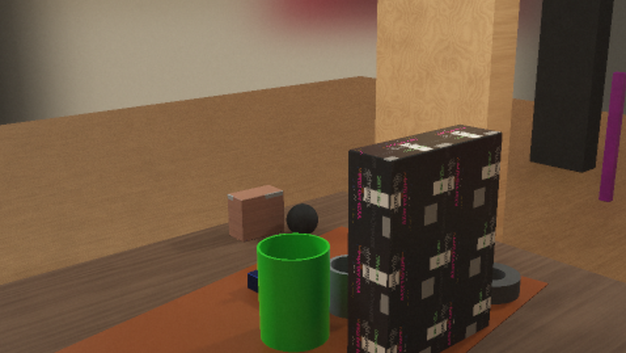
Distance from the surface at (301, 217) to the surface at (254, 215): 2.3 in
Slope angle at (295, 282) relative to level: 90 deg
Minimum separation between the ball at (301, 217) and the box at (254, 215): 0.3 in
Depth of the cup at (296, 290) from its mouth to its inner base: 3.2 in
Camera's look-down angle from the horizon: 16 deg
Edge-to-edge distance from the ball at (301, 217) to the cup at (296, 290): 7.9 in
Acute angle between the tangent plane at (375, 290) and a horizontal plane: 90 deg
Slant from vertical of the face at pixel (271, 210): 0 deg
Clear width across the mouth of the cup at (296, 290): 2.3 in
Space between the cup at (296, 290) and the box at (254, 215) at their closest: 8.1 in
